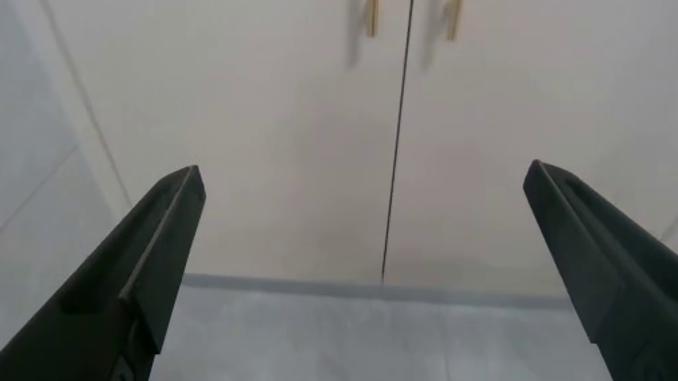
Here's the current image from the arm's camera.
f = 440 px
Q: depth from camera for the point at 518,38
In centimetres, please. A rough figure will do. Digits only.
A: 46
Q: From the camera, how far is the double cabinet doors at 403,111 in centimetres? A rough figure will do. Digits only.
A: 53
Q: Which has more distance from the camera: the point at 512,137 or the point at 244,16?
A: point at 512,137
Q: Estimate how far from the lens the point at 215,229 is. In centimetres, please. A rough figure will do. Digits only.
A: 68
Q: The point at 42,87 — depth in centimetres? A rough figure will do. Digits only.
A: 51
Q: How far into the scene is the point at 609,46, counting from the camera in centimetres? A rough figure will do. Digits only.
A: 46
